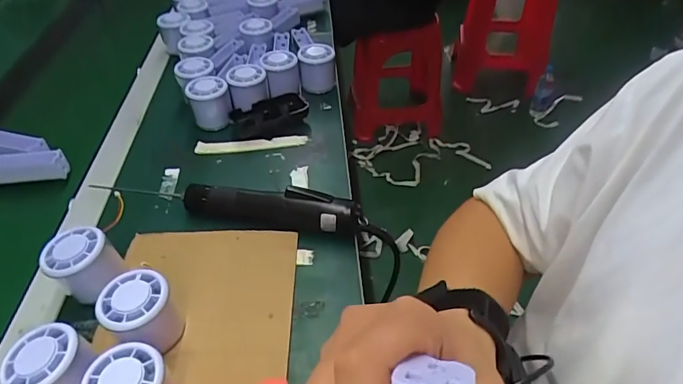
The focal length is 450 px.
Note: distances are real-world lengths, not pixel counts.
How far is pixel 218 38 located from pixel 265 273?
39.6 cm

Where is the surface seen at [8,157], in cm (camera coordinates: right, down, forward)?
(-39.7, -4.1, 53.7)

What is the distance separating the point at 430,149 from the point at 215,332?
4.574ft

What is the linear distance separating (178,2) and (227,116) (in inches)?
11.49

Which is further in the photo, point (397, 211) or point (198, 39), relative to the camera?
point (397, 211)

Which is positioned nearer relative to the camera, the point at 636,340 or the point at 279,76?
the point at 636,340

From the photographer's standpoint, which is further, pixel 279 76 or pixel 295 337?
pixel 279 76

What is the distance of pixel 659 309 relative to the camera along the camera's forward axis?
0.224 m

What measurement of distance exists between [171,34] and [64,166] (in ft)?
0.922

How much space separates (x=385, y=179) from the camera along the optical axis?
5.224 feet

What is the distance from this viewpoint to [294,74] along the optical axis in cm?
63.6

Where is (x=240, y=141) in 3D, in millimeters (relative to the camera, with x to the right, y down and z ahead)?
(-132, -66, 589)

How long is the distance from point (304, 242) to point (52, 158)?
0.319 meters

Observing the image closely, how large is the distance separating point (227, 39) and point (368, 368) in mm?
619

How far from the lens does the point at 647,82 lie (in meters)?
0.270

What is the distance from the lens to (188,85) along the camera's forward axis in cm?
59.4

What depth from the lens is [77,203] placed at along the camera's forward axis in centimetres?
53.5

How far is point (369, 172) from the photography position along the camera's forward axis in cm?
160.1

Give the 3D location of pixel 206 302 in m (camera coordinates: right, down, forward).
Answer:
(-0.129, 0.106, 0.431)

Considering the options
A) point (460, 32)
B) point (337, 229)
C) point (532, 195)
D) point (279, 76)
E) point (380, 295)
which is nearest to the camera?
point (532, 195)

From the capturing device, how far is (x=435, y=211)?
1.580 metres

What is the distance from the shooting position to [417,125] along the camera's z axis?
5.695ft

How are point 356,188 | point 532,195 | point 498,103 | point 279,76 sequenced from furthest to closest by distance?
point 498,103
point 356,188
point 279,76
point 532,195
